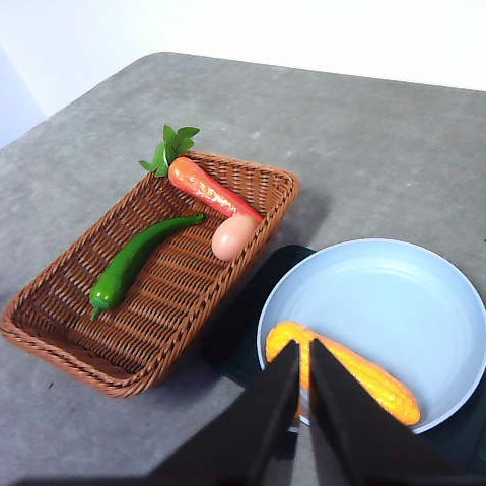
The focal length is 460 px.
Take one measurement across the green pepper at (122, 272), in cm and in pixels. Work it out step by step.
Actual span ≈ 14.1 cm
Opposite edges: (91, 304), (180, 216)
Apparent span = √((180 - 91)² + (304 - 216)²) = 125 px
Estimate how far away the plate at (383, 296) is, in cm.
40.6
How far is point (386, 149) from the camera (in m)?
0.624
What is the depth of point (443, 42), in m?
0.672
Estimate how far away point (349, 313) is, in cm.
43.9
